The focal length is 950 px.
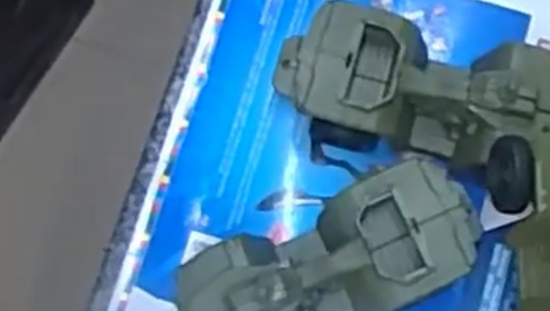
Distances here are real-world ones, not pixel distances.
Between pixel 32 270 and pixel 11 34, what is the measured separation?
34.8 cm

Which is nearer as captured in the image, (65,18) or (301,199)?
(301,199)

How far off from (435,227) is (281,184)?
0.118m

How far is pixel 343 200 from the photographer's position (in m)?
0.562

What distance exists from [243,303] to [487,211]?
176 mm

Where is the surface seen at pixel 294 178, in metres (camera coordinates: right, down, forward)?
(0.013, 0.015, 0.628)

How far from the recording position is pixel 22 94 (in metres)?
1.381

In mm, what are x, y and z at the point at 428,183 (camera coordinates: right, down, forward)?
(92, 17, 559)

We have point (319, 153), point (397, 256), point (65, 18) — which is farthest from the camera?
point (65, 18)

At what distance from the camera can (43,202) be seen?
1.393m

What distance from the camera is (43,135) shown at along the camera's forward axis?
139.1cm

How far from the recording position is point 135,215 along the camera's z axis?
632mm

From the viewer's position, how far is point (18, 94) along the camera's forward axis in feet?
4.529

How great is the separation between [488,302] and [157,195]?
228mm

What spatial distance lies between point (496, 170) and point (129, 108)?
0.933 metres

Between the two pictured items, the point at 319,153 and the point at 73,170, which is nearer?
the point at 319,153

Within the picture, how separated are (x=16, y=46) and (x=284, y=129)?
0.733 m

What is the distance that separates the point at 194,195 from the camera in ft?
2.064

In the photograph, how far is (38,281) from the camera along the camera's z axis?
138.3 centimetres

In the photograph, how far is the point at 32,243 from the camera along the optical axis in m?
1.389

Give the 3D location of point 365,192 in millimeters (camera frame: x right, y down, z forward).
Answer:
(53, 22, 558)

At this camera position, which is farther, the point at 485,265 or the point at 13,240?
the point at 13,240

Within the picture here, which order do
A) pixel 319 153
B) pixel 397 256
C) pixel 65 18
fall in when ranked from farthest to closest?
1. pixel 65 18
2. pixel 319 153
3. pixel 397 256
